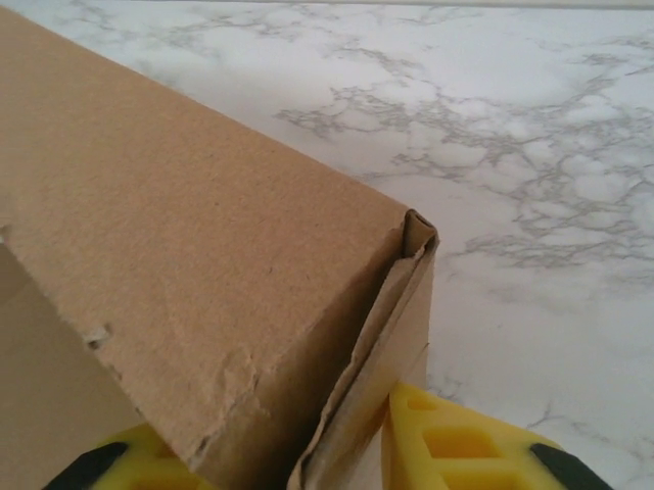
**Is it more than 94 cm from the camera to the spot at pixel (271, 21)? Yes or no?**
No.

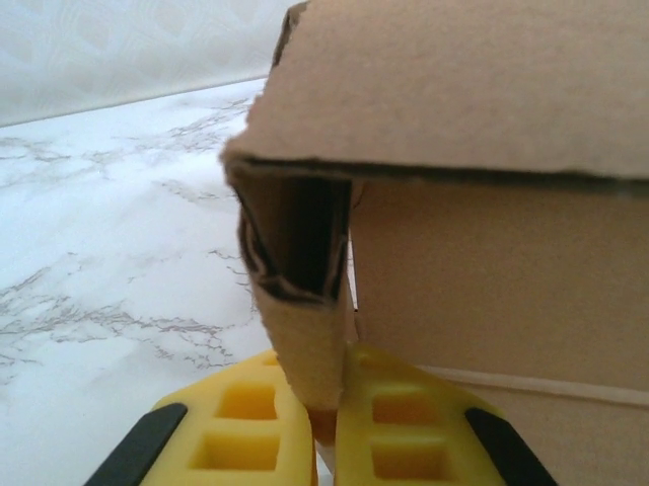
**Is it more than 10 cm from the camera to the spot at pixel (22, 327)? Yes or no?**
Yes.

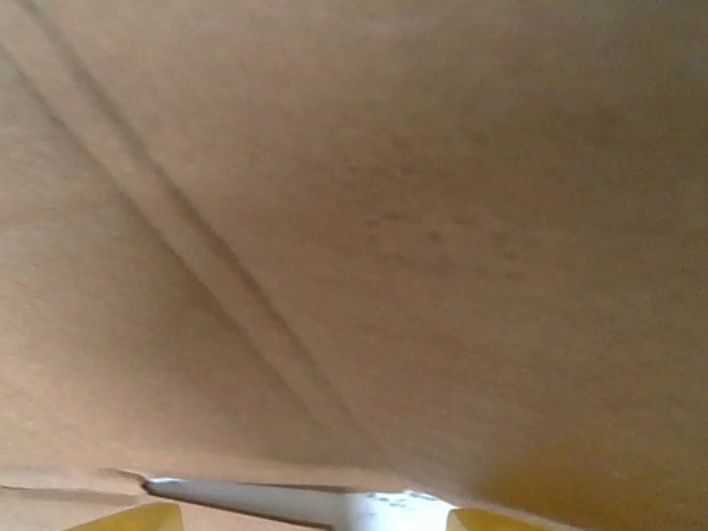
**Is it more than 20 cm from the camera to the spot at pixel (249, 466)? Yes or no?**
No.

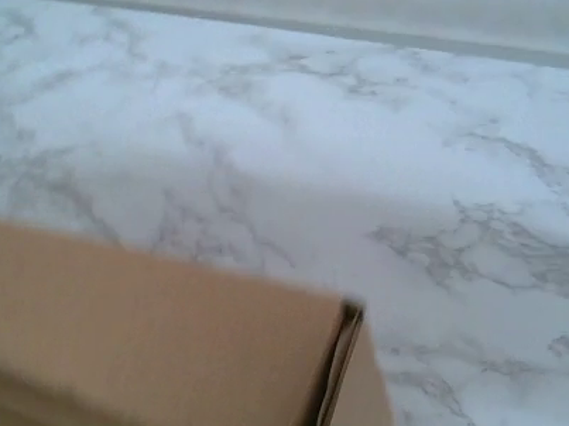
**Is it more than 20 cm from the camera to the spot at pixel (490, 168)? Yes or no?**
Yes.

